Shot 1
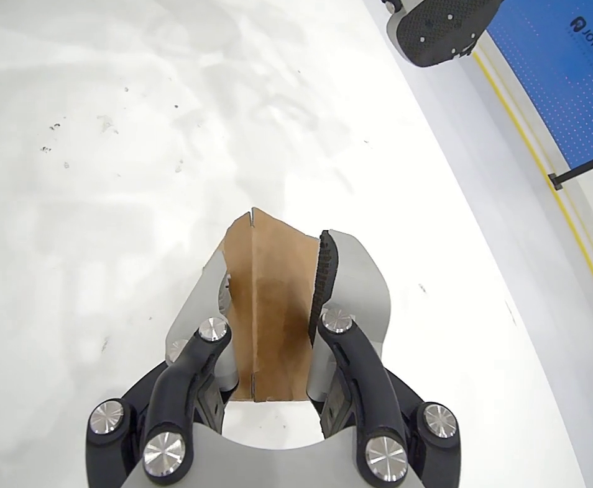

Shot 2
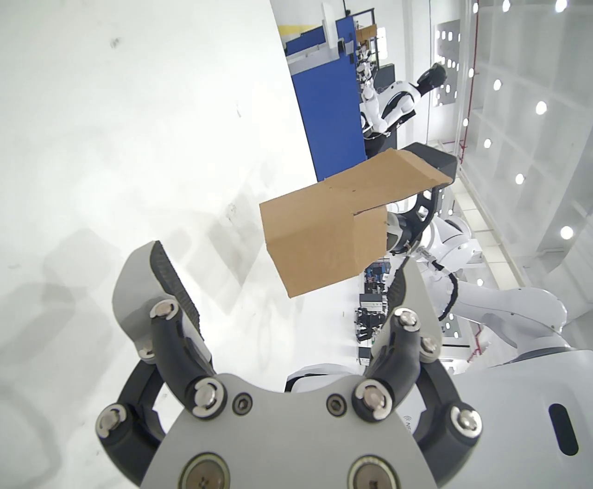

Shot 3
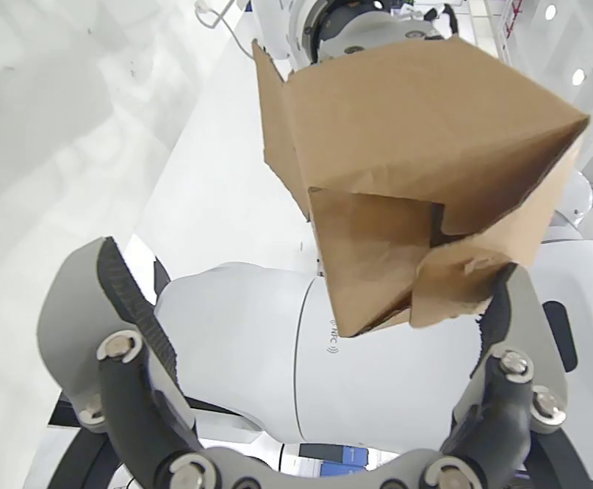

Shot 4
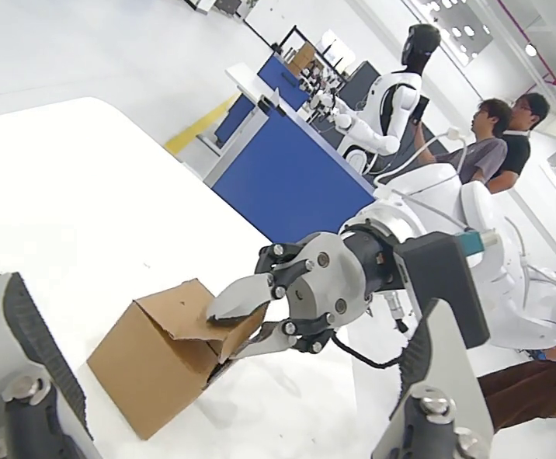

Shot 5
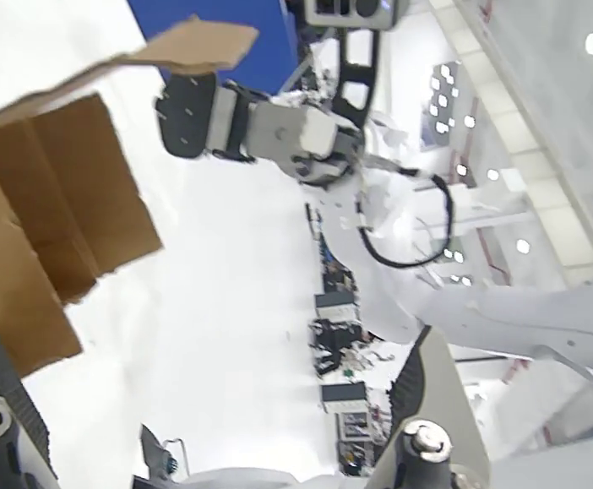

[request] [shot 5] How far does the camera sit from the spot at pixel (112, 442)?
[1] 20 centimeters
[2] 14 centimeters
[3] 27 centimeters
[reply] 3
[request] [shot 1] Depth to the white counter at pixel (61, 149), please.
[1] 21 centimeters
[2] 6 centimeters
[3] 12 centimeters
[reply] 1
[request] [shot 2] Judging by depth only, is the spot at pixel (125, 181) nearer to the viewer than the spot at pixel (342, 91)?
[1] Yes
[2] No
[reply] 1
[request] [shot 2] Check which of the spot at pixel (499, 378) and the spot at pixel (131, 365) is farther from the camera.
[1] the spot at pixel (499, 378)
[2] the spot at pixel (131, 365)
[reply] 1
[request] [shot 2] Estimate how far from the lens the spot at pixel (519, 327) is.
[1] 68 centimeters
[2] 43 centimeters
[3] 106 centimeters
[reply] 2
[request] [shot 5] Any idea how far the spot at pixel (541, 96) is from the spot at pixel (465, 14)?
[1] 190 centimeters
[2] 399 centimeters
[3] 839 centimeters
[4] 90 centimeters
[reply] 1
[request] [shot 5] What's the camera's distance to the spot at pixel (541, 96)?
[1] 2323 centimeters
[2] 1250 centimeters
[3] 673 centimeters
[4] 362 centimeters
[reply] 3
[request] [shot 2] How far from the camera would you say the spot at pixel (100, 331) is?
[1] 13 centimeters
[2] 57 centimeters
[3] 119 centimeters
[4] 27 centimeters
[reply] 1
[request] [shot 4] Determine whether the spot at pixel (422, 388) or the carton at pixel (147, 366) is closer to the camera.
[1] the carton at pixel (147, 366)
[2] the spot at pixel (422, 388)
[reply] 2
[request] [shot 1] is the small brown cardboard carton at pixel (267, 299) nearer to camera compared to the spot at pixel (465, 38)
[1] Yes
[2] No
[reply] 1
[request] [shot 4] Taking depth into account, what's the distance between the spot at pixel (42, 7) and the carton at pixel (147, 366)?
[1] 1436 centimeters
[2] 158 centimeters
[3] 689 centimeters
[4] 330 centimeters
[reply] 4
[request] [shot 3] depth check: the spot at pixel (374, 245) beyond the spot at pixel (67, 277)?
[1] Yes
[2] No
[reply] 1
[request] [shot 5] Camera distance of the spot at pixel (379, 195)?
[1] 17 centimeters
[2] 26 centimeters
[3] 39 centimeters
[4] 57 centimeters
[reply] 3
